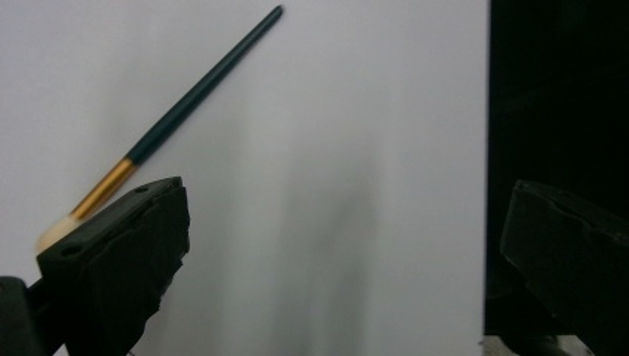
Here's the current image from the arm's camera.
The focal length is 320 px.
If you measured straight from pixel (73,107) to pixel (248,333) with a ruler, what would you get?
14.3 centimeters.
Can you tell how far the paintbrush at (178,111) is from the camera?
16.2 centimeters.
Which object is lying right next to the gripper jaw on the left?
A paintbrush
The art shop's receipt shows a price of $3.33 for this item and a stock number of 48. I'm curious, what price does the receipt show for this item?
The receipt shows a price of $3.33.
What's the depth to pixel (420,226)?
17.0 centimeters.
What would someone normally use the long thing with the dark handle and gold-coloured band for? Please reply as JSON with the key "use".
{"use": "applying paint"}
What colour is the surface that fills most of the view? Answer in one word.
White
